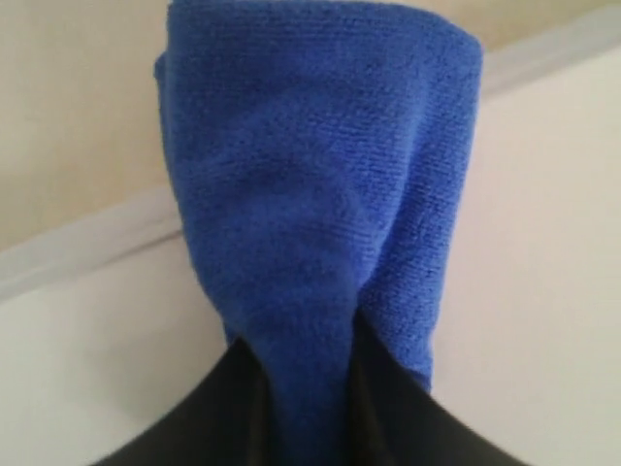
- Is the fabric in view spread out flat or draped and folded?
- Draped and folded.
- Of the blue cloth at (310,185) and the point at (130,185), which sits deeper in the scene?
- the point at (130,185)
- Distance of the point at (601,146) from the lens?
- 13.5 centimeters
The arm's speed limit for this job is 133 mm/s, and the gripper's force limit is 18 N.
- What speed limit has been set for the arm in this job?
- The arm's speed limit is 133 mm/s.
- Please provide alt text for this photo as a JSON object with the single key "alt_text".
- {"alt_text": "A blue cloth at the dark tips of a gripper, above a pale surface with a beige area behind it."}
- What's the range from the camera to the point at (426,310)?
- 11.8 centimeters
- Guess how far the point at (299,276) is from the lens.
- 9.1 centimeters
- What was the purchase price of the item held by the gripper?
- The photo cannot show that.
